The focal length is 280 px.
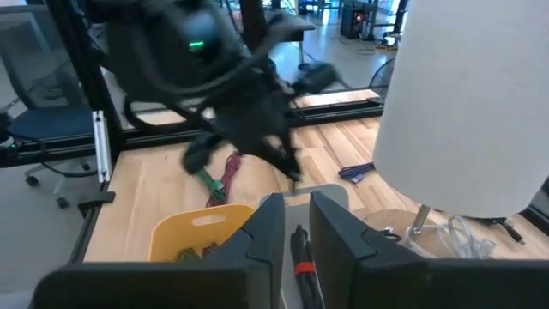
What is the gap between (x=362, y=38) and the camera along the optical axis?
438.4 centimetres

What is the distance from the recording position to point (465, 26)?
0.634 ft

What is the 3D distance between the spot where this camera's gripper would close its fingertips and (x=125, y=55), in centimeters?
15.6

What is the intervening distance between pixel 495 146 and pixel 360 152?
16.76 inches

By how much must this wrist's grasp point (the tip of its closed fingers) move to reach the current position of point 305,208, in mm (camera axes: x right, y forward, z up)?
(44, 337, -65)

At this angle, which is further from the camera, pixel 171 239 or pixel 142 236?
pixel 142 236

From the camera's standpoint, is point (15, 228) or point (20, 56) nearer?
point (15, 228)

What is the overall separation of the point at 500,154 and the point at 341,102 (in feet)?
2.067

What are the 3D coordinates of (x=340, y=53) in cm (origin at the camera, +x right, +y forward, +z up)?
(97.6, 394.1, 146.3)

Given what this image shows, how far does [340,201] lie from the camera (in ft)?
1.401

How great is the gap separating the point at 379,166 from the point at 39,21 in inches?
92.37

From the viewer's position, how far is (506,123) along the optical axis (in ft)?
0.681

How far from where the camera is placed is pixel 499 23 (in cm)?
18.1

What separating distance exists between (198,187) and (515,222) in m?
0.571

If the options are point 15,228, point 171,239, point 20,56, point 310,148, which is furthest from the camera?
point 20,56

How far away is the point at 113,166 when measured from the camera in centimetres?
62.2

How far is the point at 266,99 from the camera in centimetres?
21.9

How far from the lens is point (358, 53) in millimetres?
3919

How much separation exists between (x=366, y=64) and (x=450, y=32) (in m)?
3.661

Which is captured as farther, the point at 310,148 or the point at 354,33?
the point at 354,33

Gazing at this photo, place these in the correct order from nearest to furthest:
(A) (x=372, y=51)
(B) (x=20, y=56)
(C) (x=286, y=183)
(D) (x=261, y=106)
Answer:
(D) (x=261, y=106) → (C) (x=286, y=183) → (B) (x=20, y=56) → (A) (x=372, y=51)

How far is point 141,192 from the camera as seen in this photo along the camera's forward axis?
547mm

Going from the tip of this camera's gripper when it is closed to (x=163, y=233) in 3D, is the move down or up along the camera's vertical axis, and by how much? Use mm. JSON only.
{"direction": "down", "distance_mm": 88}

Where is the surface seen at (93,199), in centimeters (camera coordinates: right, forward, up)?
(-33.8, 52.2, -8.2)

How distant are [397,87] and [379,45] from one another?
4.553 m

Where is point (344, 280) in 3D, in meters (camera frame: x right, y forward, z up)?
(0.019, 0.070, -0.032)

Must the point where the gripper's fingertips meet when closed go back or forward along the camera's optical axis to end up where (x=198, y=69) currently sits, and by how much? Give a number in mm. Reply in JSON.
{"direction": "forward", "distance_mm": 80}
